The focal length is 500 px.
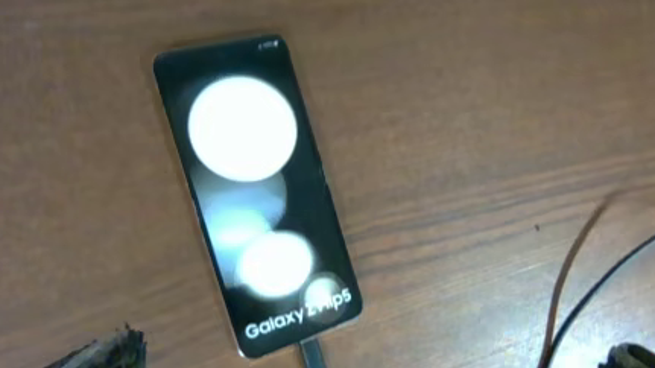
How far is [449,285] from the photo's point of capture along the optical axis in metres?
0.300

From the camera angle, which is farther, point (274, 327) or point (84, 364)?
point (274, 327)

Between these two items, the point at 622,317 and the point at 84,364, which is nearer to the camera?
the point at 84,364

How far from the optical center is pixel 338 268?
0.278 metres

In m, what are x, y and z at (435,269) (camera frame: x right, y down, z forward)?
(0.067, 0.053, 0.299)

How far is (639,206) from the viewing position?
0.346m

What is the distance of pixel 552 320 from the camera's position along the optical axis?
12.47 inches

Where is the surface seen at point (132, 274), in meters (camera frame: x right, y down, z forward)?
(-0.096, 0.045, 0.258)

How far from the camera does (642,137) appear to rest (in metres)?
0.353

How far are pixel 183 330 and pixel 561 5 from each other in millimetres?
330

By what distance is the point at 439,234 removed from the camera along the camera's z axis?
0.302 meters

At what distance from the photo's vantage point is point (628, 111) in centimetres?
35.2

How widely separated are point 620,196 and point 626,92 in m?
0.082

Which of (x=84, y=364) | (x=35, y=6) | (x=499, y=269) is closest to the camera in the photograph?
(x=84, y=364)

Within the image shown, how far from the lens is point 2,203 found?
24.8cm

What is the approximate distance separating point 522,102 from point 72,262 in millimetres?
283

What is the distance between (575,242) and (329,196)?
18.1 cm

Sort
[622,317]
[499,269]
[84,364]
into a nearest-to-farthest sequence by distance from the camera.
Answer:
[84,364]
[499,269]
[622,317]

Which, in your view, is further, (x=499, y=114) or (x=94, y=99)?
(x=499, y=114)

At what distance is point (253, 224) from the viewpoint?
0.269 metres

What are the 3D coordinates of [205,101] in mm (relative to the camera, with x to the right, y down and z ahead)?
(-63, -43, 269)
